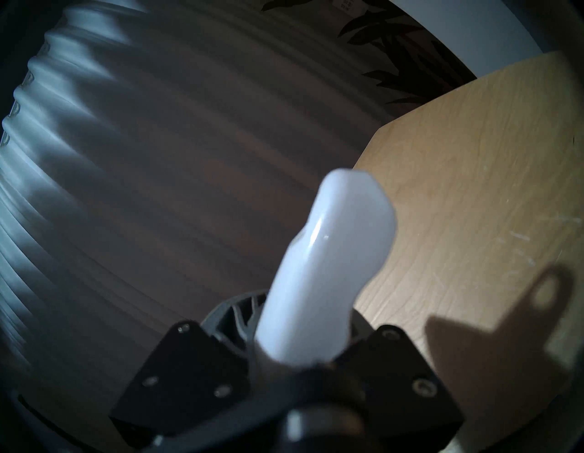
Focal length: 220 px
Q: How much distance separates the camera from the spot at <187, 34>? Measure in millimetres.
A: 916 millimetres
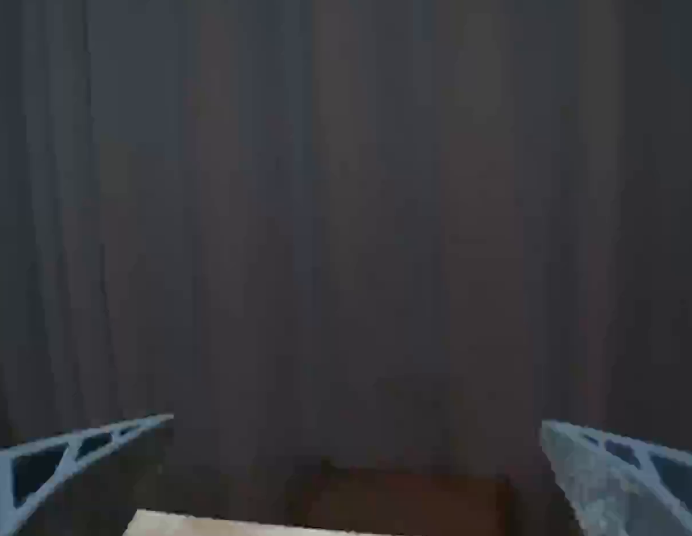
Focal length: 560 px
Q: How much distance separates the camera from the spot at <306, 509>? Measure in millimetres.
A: 1169 millimetres
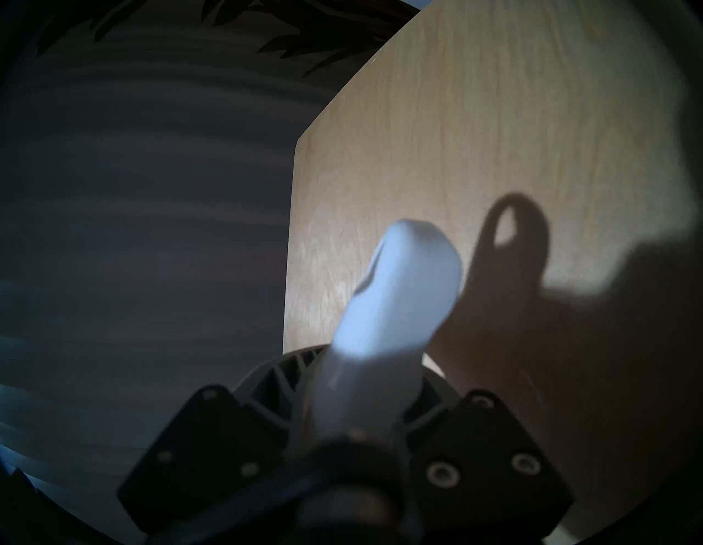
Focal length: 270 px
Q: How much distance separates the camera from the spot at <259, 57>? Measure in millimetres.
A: 808 millimetres
